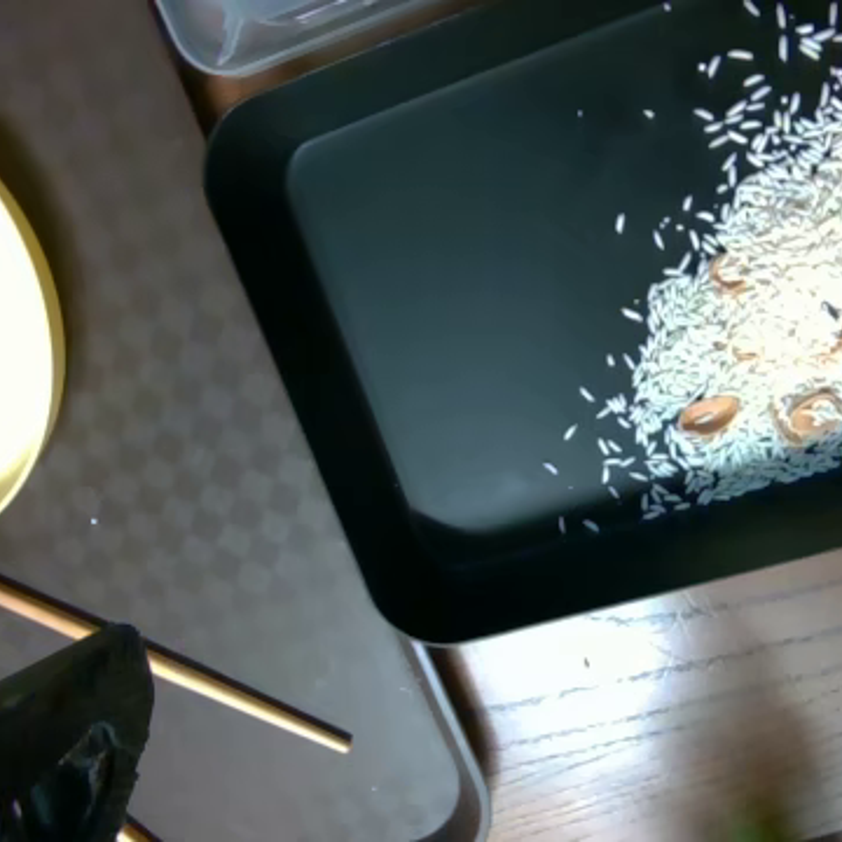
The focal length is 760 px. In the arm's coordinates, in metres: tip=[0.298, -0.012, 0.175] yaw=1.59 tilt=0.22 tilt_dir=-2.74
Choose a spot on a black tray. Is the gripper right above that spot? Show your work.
Black tray: at (415, 174)
Where the gripper would land: (560, 400)
Gap right in the image ≈ -0.051 m
Gap up in the image ≈ 0.078 m
Image right, in the arm's axes = (cos(yaw), sin(yaw)) = (cos(1.59), sin(1.59)) = (-0.019, 1.000)
Image up, in the arm's axes = (-sin(yaw), cos(yaw)) = (-1.000, -0.019)
Move = gap right × image right + gap up × image up = -0.051 × (-0.019, 1.000) + 0.078 × (-1.000, -0.019) = (-0.077, -0.052) m
New position = tip + move = (0.298, -0.012) + (-0.077, -0.052) = (0.221, -0.064) m
Distance to move = √((-0.077)² + (-0.052)²) = 0.093 m
Lined up (within 0.02 m)? 0.093 ≥ 0.02, so no
